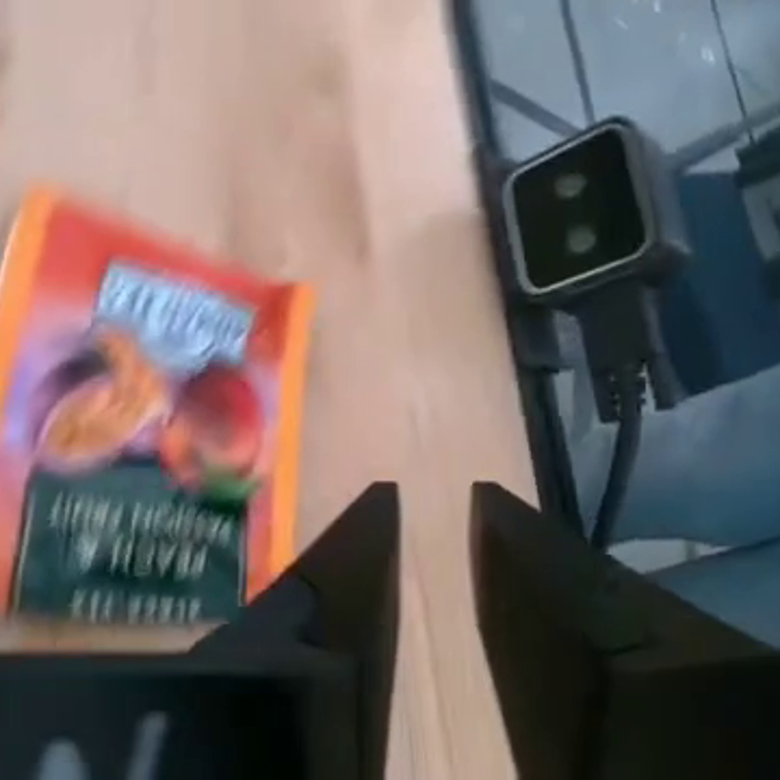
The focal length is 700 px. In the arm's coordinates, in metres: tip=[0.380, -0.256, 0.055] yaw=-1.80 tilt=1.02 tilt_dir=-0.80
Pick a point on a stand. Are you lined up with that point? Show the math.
Stand: pixel (596, 206)
Spot straight below the gripper: (257, 572)
Offset right in the picture ≈ 0.080 m
Offset up in the picture ≈ 0.111 m
Picture right, in the arm's axes = (cos(yaw), sin(yaw)) = (cos(-1.80), sin(-1.80)) = (-0.227, -0.974)
Picture up, in the arm's axes = (-sin(yaw), cos(yaw)) = (0.974, -0.227)
Move = offset right · picture right + offset up · picture up = 0.080 · (-0.227, -0.974) + 0.111 · (0.974, -0.227) = (0.090, -0.103) m
New position = tip + move = (0.380, -0.256) + (0.090, -0.103) = (0.470, -0.359) m
Distance to move = √(0.090² + (-0.103)²) = 0.137 m
Lined up (within 0.02 m)? 0.137 ≥ 0.02, so no
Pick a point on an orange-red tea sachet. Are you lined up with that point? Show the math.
Orange-red tea sachet: pixel (120, 445)
Spot straight below the gripper: (257, 572)
Offset right in the picture ≈ -0.033 m
Offset up in the picture ≈ 0.019 m
Picture right, in the arm's axes = (cos(yaw), sin(yaw)) = (cos(-1.80), sin(-1.80)) = (-0.227, -0.974)
Picture up, in the arm's axes = (-sin(yaw), cos(yaw)) = (0.974, -0.227)
Move = offset right · picture right + offset up · picture up = -0.033 · (-0.227, -0.974) + 0.019 · (0.974, -0.227) = (0.026, 0.028) m
New position = tip + move = (0.380, -0.256) + (0.026, 0.028) = (0.406, -0.228) m
Distance to move = √(0.026² + 0.028²) = 0.038 m
Lined up (within 0.02 m)? 0.038 ≥ 0.02, so no
